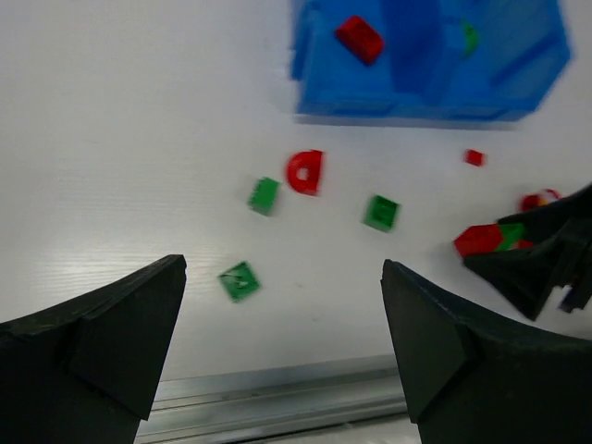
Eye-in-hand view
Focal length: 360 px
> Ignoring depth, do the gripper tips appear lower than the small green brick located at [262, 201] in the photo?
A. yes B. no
A.
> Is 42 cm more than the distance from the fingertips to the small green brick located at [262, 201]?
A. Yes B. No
A.
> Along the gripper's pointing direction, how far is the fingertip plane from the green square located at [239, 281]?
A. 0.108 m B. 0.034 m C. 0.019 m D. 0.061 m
A.
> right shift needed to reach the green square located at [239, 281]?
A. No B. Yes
A.
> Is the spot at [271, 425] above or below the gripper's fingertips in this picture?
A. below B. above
A.
